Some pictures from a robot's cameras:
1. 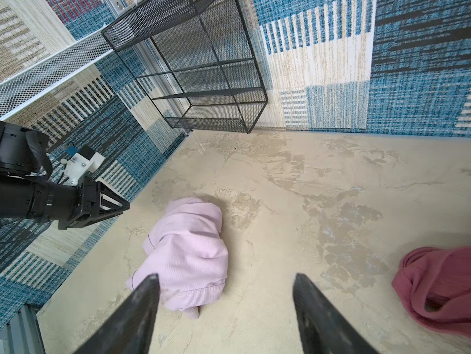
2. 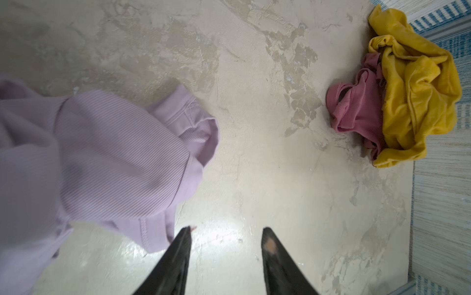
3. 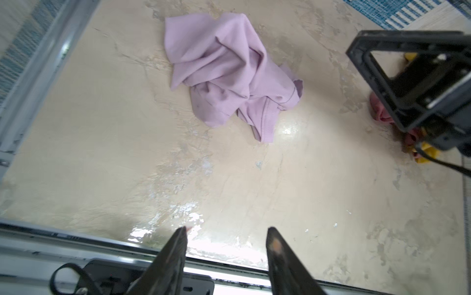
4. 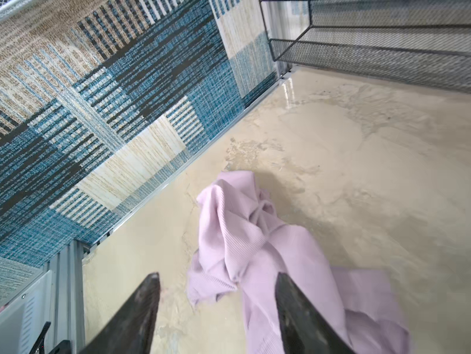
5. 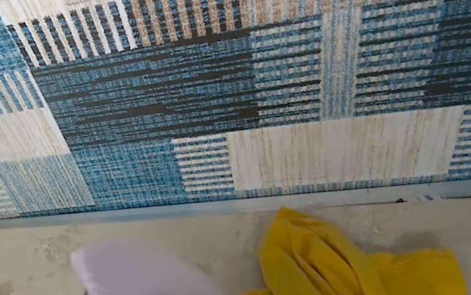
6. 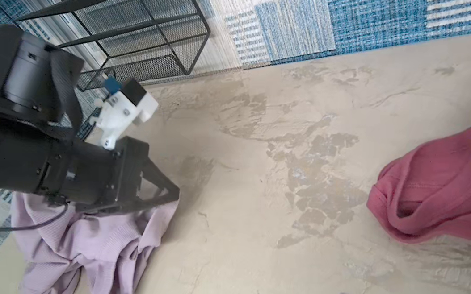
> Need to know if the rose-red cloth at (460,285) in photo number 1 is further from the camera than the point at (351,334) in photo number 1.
Yep.
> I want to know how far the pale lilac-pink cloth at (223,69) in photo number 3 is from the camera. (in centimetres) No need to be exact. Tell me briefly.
Around 26 centimeters.
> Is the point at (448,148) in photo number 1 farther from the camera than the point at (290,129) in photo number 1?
Nope.
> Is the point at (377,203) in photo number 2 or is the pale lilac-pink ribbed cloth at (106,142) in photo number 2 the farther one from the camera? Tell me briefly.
The point at (377,203) in photo number 2.
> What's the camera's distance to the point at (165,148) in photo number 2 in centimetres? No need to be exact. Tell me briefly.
Roughly 15 centimeters from the viewpoint.
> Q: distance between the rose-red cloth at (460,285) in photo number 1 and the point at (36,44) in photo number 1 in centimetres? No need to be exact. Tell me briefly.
About 89 centimeters.
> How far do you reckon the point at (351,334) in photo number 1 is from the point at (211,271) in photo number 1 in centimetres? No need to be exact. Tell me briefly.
30 centimeters
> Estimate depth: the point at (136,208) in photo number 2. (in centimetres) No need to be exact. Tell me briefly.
13 centimeters, roughly.
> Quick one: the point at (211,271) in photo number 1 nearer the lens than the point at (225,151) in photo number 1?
Yep.
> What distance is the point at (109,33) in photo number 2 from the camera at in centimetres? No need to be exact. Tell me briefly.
Roughly 19 centimeters.
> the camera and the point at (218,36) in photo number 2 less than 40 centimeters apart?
Yep.
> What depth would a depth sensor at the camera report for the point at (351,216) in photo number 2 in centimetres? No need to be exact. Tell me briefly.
38 centimeters, roughly.
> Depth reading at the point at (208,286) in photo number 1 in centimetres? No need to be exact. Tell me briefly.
I'd say 33 centimeters.
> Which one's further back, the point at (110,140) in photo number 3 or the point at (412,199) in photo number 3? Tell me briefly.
Looks like the point at (412,199) in photo number 3.
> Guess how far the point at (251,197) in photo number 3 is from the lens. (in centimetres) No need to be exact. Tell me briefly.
The point at (251,197) in photo number 3 sits about 33 centimeters away.
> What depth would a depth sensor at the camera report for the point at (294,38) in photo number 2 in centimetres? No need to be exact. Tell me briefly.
Roughly 30 centimeters from the viewpoint.
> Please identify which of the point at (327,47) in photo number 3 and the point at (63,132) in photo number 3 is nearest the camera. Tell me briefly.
The point at (63,132) in photo number 3, by the look of it.
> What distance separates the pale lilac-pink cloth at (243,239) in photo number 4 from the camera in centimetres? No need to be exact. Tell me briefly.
The camera is 21 centimeters from the pale lilac-pink cloth at (243,239) in photo number 4.
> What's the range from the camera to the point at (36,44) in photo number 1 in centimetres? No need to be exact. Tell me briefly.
It's roughly 46 centimeters from the lens.
